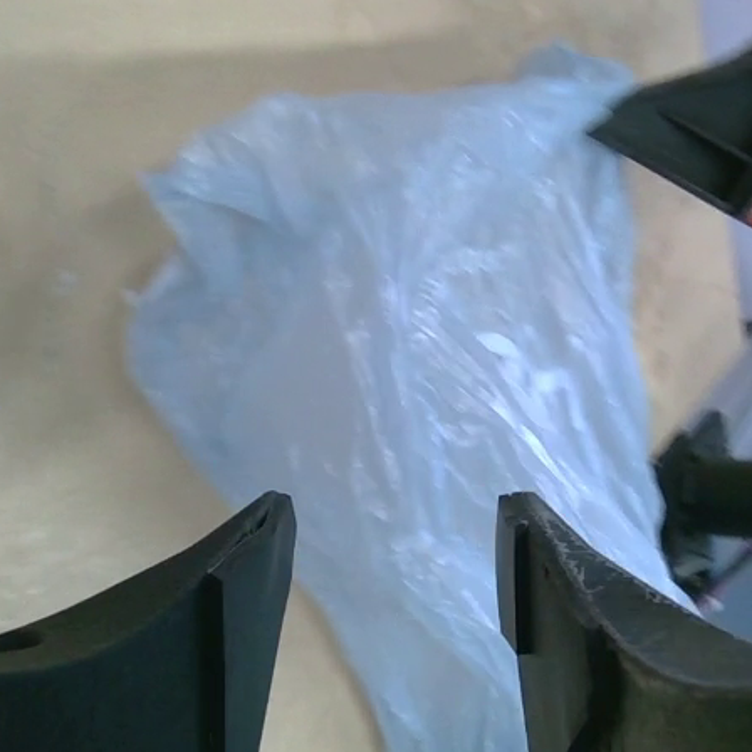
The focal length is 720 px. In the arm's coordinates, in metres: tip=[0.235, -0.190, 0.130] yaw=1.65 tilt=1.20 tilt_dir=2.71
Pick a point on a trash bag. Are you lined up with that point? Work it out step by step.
Trash bag: at (385, 363)
Where the gripper would land if it went straight down: (111, 494)
Error right in the picture ≈ 0.065 m
Error up in the picture ≈ 0.044 m
Picture right, in the arm's axes = (cos(yaw), sin(yaw)) = (cos(1.65), sin(1.65)) = (-0.079, 0.997)
Picture up, in the arm's axes = (-sin(yaw), cos(yaw)) = (-0.997, -0.079)
Move = error right · picture right + error up · picture up = 0.065 · (-0.079, 0.997) + 0.044 · (-0.997, -0.079) = (-0.049, 0.061) m
New position = tip + move = (0.235, -0.190) + (-0.049, 0.061) = (0.186, -0.129) m
Distance to move = √((-0.049)² + 0.061²) = 0.078 m
Lined up (within 0.02 m)? 0.078 ≥ 0.02, so no
